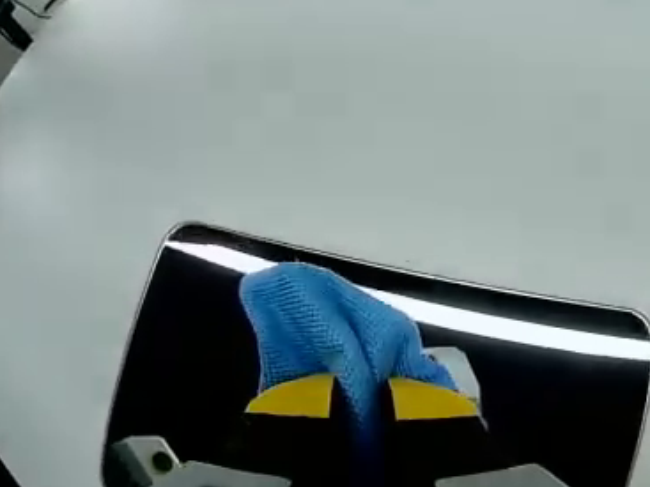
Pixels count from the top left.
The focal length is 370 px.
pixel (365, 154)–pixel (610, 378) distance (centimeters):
14.1
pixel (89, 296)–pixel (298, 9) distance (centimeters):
22.3
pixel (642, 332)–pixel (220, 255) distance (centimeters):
18.2
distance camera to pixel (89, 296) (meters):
0.176
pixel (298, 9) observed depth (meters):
0.215
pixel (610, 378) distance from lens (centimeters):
10.4
